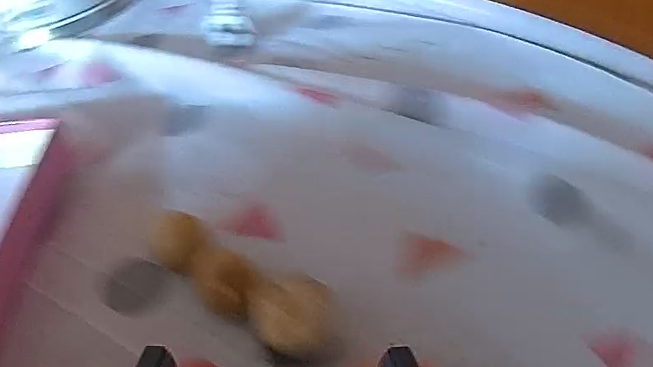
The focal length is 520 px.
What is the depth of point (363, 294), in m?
0.219
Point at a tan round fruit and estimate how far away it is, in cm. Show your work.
Pixel: (177, 235)
Opposite edges: (160, 262), (193, 215)
Size in the image = √((193 − 160)² + (262 − 215)²) = 57 px
True size ≈ 2.5 cm
Distance = focal length × true size ÷ size in the image = 520 × 2.5 ÷ 57 = 22.8 cm
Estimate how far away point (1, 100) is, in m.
0.345
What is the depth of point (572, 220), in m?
0.229
